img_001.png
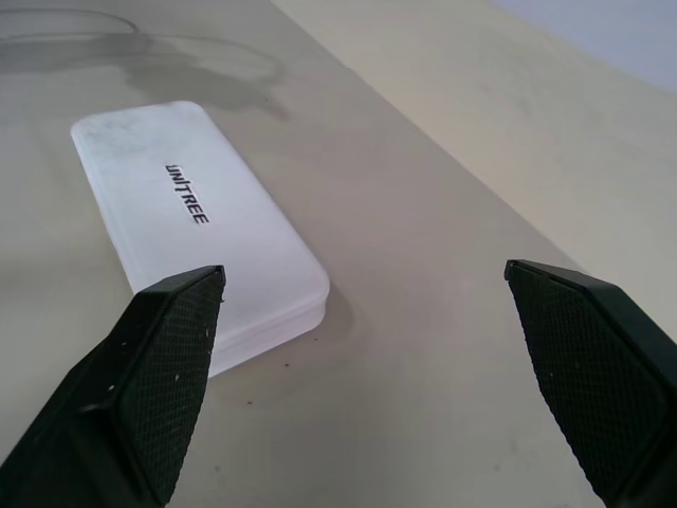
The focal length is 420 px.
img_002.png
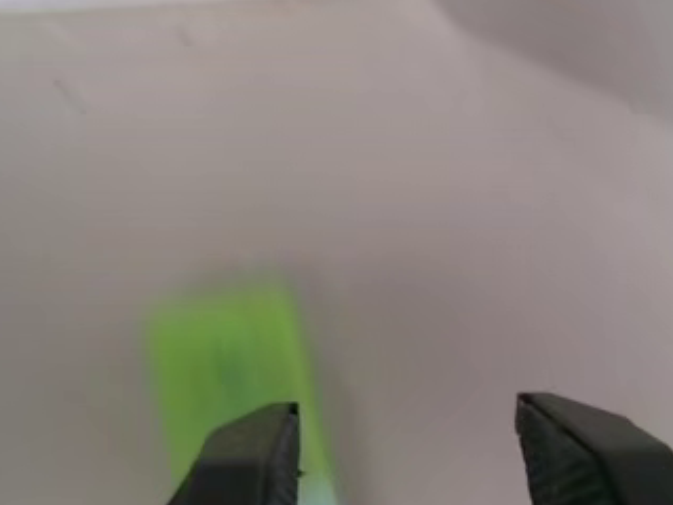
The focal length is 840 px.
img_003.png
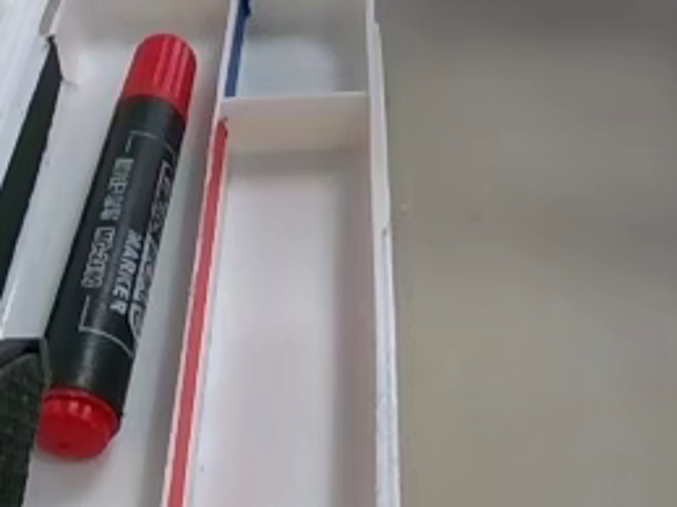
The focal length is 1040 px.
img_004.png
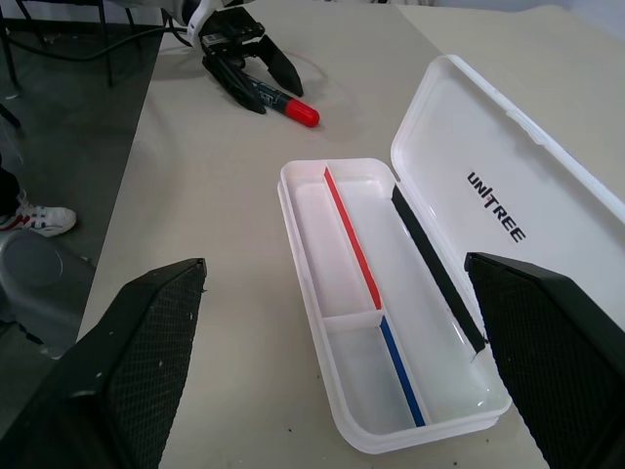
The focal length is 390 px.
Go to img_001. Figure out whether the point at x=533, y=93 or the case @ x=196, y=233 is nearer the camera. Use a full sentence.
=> Between the case @ x=196, y=233 and the point at x=533, y=93, the one closer to the camera is the case @ x=196, y=233.
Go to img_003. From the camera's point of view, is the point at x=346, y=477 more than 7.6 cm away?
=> yes
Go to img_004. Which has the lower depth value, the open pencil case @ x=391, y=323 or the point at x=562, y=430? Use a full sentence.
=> For the open pencil case @ x=391, y=323 versus the point at x=562, y=430, closer to the camera is the point at x=562, y=430.
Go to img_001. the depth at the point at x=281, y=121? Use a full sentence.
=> The point at x=281, y=121 is at a depth of 30.9 cm.
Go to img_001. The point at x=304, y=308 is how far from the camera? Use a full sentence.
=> Judging by eye, the point at x=304, y=308 is 18.6 cm from the camera.
